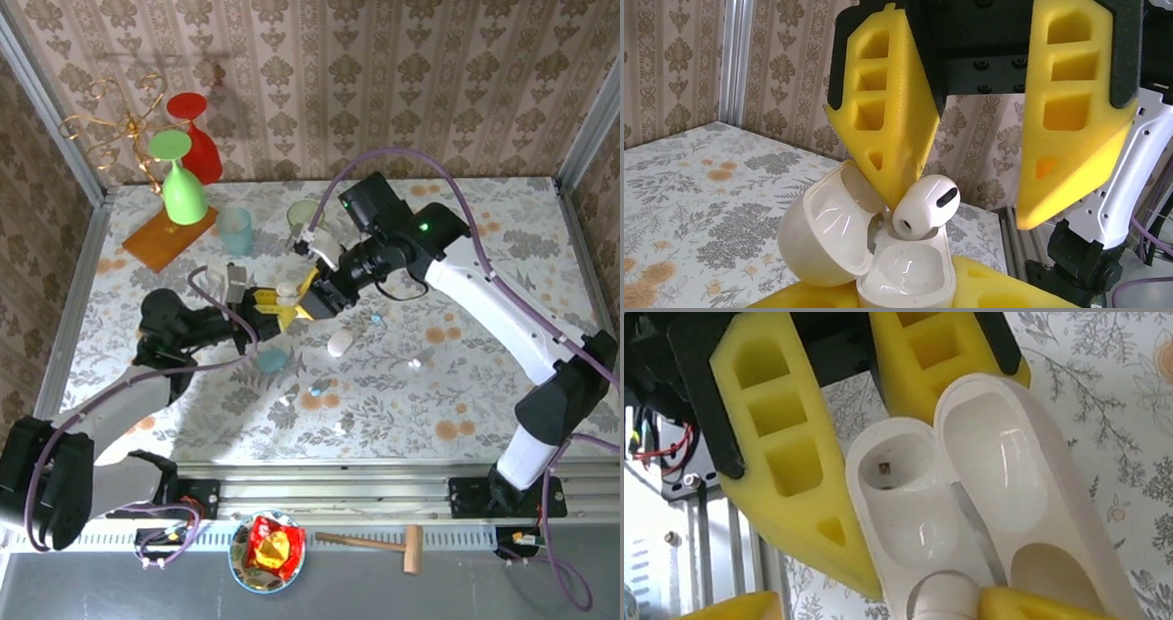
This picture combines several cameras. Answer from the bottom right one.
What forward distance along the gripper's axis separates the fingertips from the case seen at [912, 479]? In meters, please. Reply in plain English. In the pointing direction, the distance still to close between the jaws and the case seen at [912, 479] is 0.024 m.
